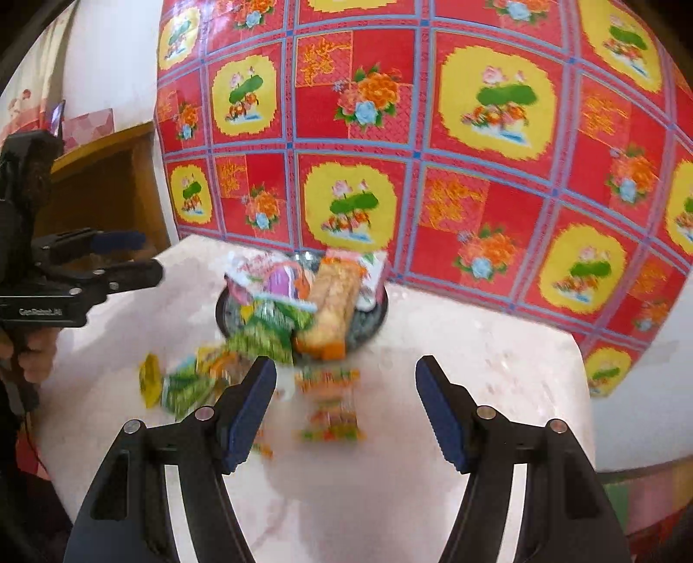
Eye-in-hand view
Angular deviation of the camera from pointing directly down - 54°
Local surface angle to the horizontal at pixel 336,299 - 15°
